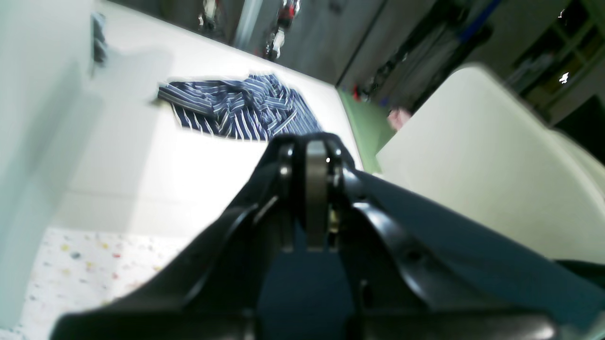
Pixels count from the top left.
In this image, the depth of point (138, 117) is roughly 68.2cm.
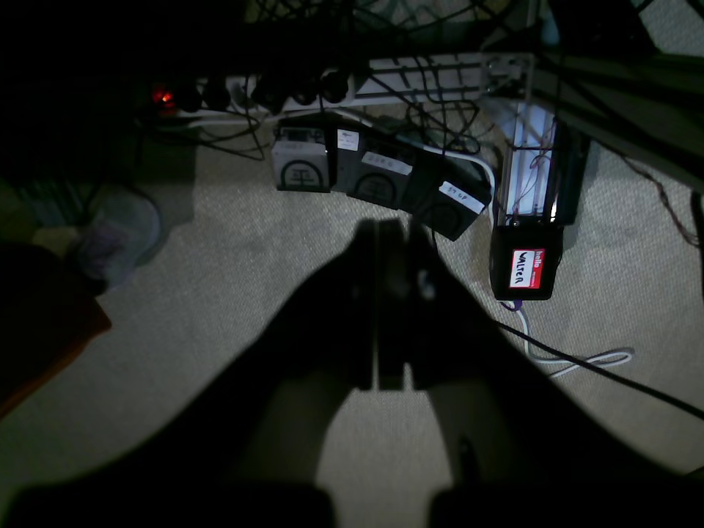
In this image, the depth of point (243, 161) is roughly 34.3cm.
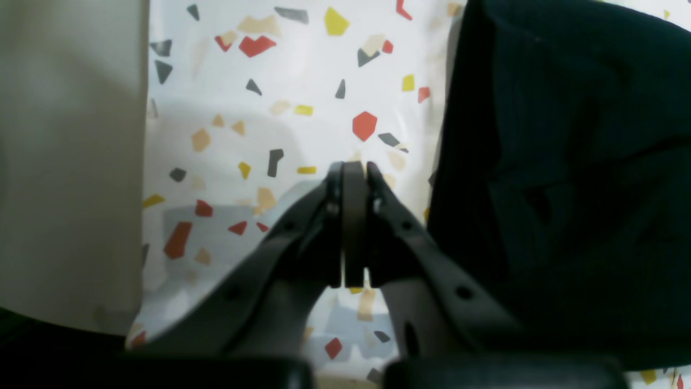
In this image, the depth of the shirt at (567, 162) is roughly 15.0cm.
